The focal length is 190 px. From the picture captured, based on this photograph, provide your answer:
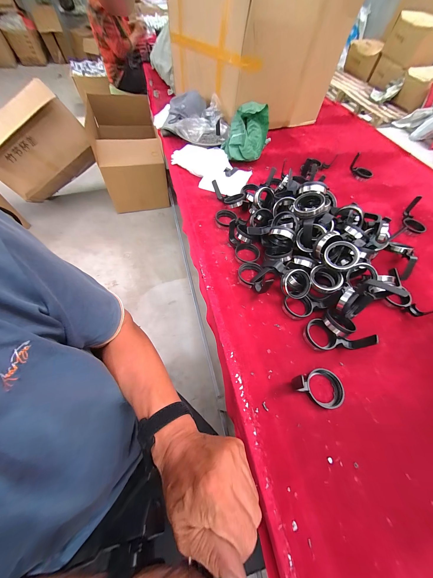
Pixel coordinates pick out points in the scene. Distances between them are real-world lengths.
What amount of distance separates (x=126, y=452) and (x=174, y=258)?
3.899 ft

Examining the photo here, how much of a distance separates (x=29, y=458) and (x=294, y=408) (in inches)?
15.34

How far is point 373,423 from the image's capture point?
37.6 cm

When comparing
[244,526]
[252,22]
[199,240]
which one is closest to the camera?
[244,526]

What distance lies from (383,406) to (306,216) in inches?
17.18

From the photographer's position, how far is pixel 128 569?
0.194 m

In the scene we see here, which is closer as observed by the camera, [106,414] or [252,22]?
[106,414]

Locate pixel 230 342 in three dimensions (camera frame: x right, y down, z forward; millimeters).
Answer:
(32, 119, 431)

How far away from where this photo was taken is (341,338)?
17.21 inches

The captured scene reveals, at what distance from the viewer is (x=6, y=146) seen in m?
1.111

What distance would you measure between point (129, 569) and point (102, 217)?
171.2 centimetres

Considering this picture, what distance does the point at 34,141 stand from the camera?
1113 millimetres

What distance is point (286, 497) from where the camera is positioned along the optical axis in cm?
31.6

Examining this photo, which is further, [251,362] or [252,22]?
[252,22]

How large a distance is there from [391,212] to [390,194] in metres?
0.111

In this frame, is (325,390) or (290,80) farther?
(290,80)

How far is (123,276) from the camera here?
127.7 centimetres

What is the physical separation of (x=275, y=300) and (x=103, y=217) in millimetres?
1526

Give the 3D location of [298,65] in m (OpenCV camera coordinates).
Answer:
(0.382, -1.038, 0.906)

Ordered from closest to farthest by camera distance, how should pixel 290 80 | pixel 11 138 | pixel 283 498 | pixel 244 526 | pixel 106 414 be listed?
pixel 244 526 → pixel 106 414 → pixel 283 498 → pixel 290 80 → pixel 11 138

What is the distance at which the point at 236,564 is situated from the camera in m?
0.153

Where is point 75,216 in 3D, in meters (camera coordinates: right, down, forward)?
(-1.036, -0.534, 1.435)

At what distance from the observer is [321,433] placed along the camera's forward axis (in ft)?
1.193
